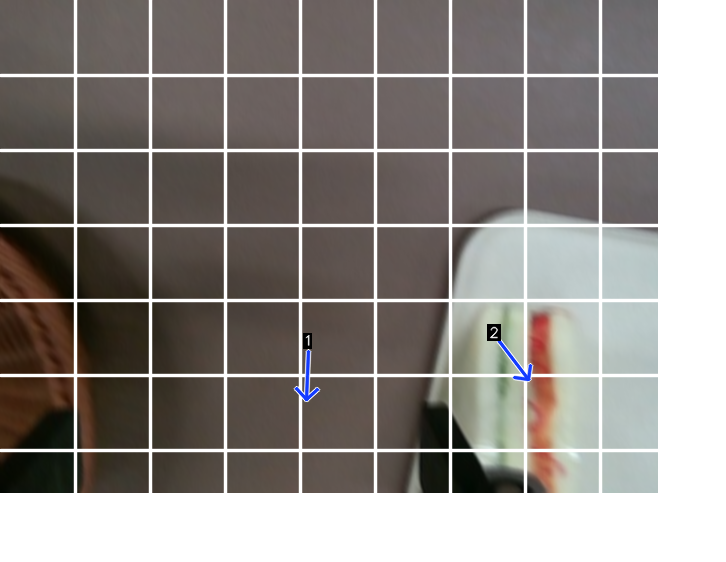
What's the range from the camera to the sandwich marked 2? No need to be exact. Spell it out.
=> thirty-one centimetres
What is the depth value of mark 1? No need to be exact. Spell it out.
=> thirty-seven centimetres
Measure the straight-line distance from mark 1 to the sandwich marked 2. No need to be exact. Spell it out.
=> thirteen centimetres
